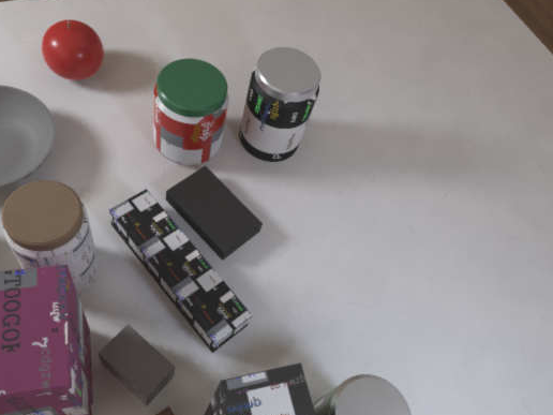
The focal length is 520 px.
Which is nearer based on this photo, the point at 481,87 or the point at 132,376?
the point at 132,376

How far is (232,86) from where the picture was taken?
74.5 centimetres

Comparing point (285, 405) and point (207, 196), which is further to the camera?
point (207, 196)

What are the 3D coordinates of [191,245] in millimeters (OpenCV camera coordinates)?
(-93, 41, 563)

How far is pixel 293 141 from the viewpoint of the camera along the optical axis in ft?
2.152

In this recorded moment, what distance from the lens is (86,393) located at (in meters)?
0.444

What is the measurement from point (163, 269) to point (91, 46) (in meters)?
0.314

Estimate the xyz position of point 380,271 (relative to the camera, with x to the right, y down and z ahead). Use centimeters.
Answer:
(12.8, 7.9, 63.6)

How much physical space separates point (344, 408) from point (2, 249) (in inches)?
15.60

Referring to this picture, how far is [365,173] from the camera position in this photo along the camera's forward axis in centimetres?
71.2

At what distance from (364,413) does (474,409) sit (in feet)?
0.667

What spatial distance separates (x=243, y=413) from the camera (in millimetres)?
354

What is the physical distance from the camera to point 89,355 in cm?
50.0

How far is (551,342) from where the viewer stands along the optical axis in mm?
634

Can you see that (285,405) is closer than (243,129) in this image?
Yes

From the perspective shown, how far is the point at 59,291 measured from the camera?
0.381 metres

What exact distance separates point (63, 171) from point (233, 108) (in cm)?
24.2
